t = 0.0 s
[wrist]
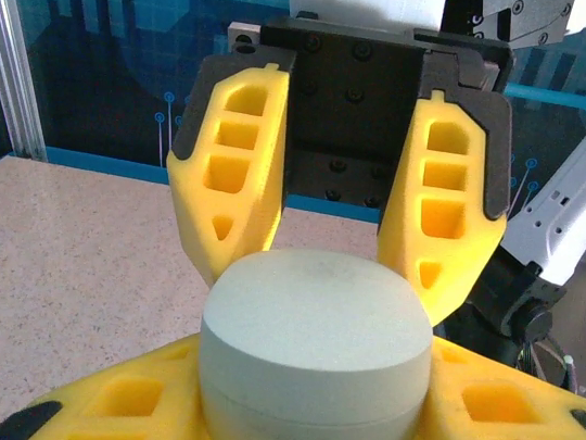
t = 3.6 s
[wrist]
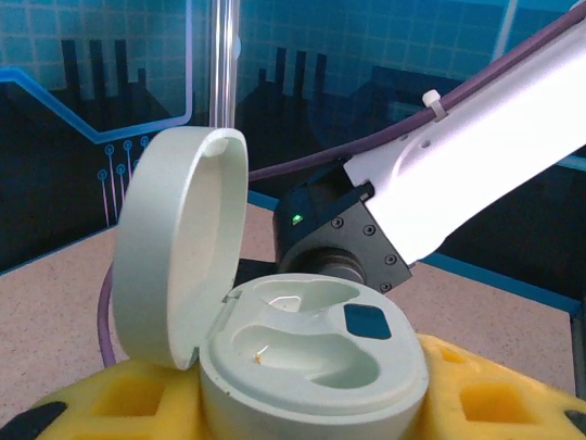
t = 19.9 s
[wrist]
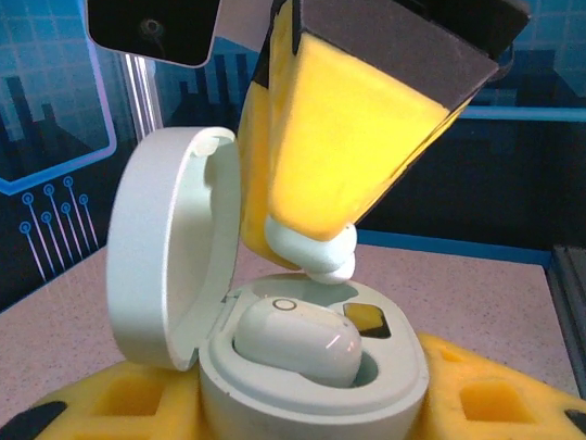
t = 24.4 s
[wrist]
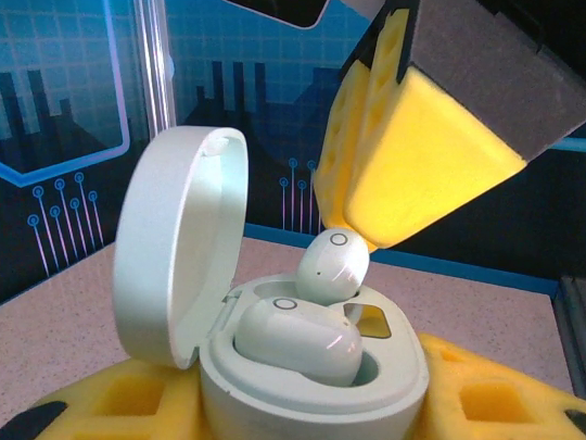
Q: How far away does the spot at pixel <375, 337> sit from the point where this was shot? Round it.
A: 8 cm
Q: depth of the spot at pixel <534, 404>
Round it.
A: 7 cm
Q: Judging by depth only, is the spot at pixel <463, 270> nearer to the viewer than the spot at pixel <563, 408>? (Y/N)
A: N
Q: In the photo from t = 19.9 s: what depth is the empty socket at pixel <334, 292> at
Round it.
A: 10 cm
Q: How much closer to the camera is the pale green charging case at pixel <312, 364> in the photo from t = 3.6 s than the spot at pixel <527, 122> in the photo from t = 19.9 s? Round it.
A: 52 cm
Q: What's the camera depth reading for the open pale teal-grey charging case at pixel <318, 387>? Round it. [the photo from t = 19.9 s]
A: 6 cm
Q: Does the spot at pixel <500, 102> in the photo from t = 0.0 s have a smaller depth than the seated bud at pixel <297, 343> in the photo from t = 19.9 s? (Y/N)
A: N
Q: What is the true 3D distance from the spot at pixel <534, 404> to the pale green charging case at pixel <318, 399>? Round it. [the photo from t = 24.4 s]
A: 4 cm
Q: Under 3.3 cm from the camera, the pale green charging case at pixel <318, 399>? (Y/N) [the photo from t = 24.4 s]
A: N
